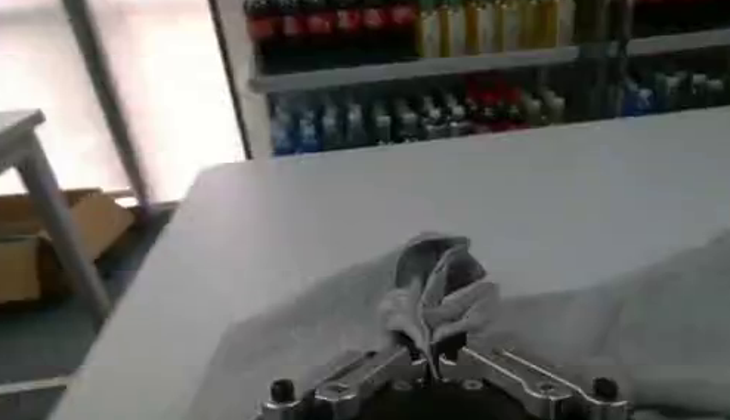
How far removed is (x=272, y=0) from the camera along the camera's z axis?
1.25 m

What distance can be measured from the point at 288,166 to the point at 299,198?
0.297ft

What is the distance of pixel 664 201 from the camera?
0.42m

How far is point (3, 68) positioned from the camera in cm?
192.0

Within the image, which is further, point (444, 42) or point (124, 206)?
point (124, 206)

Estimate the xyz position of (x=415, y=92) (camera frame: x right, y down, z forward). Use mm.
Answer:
(166, -376, 1559)

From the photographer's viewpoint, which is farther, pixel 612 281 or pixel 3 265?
pixel 3 265

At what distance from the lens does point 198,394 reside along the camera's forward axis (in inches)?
11.12

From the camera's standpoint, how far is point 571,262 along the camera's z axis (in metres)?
0.36

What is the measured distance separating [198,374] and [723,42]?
5.177 ft

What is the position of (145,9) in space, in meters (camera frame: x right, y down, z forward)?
(-0.783, -0.718, 1.810)

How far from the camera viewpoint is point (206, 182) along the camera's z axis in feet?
1.86

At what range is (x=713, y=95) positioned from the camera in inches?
53.88

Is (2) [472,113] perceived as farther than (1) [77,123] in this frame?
No

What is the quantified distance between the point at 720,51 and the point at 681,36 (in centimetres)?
37.1

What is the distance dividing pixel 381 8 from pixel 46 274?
1471mm

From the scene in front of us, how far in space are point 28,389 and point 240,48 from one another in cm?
106.7

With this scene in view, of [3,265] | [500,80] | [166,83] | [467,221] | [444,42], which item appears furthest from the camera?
[166,83]

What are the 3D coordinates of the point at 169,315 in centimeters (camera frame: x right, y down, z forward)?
(-14.1, 7.6, 36.1)

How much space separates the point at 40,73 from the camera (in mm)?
1928

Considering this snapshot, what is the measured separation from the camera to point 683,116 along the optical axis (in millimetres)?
596

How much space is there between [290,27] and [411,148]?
0.81 metres

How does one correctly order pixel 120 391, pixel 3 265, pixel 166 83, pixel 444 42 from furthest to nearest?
pixel 166 83 > pixel 3 265 > pixel 444 42 > pixel 120 391
